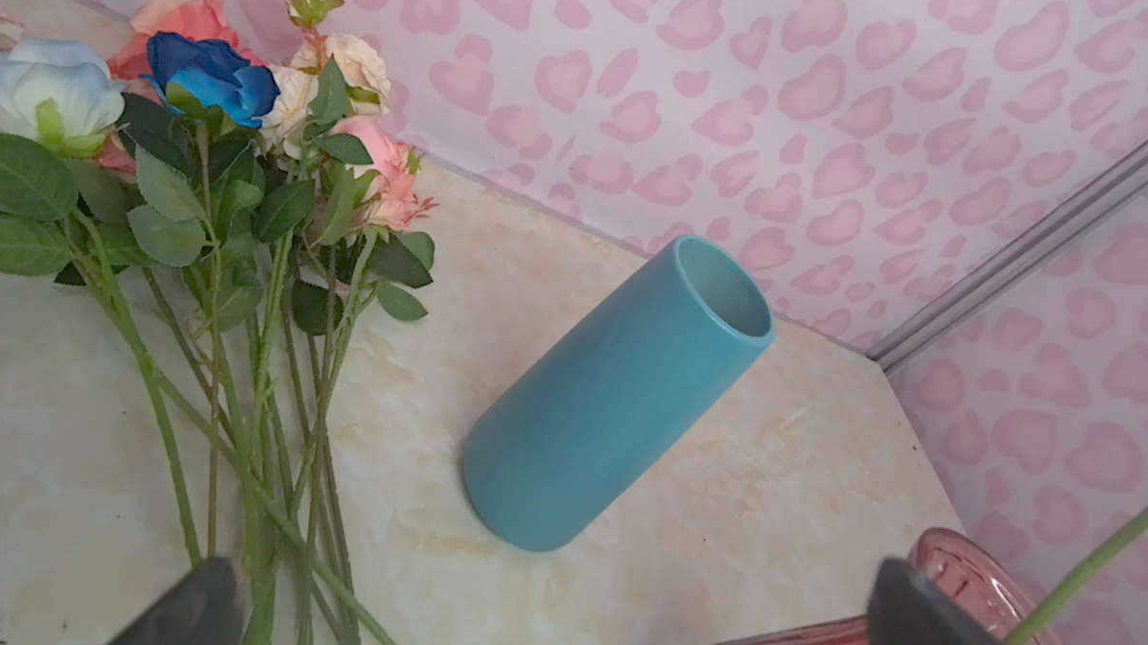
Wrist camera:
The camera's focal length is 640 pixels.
Prompt: In relation to the blue vase at (x=664, y=345), is the bloom at (x=44, y=94) right or left in the image?
Response: left

Prompt: Image-space vertical direction needed to move the blue vase at (x=664, y=345) onto the bloom at (x=44, y=94): up or down?
Response: up

Prompt: Is a gripper opening of 0.15m too small to fit around the blue vase at (x=664, y=345)?
Response: no

